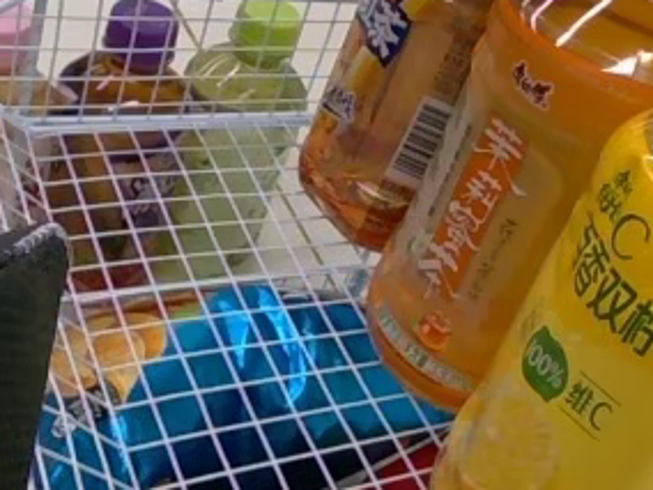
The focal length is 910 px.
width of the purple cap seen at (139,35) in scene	3.1 cm
